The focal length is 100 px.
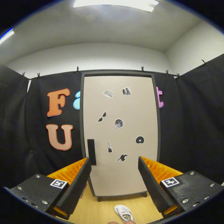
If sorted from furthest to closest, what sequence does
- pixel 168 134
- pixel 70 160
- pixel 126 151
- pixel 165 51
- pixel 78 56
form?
pixel 165 51 → pixel 78 56 → pixel 168 134 → pixel 70 160 → pixel 126 151

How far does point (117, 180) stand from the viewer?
1.279 ft

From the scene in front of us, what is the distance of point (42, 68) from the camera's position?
1227 mm

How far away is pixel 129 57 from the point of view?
5.016ft

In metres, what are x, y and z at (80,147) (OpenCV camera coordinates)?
(-0.286, 0.366, 0.837)

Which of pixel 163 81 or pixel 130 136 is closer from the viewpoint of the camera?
pixel 130 136

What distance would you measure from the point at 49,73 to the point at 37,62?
56.1cm

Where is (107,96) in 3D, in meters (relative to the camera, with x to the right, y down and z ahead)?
(-0.021, -0.078, 0.446)

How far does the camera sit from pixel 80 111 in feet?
1.405

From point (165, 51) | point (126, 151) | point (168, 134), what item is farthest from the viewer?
point (165, 51)

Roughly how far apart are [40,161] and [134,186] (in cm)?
99.2

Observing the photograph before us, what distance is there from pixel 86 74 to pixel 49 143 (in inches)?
33.60

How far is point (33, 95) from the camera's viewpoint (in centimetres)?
93.9

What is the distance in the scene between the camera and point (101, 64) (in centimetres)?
140.6

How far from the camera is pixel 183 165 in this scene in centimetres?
85.6

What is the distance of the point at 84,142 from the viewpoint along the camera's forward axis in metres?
0.407

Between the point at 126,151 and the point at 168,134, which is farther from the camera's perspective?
the point at 168,134

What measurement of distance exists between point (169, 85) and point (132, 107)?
104.0cm

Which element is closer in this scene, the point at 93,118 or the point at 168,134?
the point at 93,118

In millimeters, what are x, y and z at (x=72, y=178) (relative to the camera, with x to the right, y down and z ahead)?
(-44, 82, 82)

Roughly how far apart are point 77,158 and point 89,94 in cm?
72.5

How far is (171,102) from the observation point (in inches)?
42.86

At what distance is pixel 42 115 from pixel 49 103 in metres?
0.170
